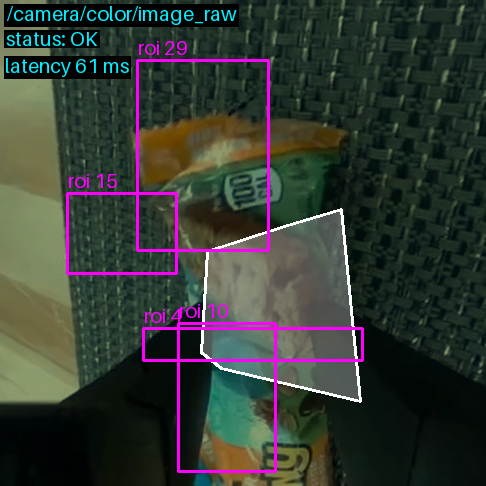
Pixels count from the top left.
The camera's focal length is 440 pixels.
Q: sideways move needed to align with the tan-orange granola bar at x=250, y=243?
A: Left by 0.5 cm.
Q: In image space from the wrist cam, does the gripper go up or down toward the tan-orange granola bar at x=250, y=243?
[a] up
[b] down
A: a
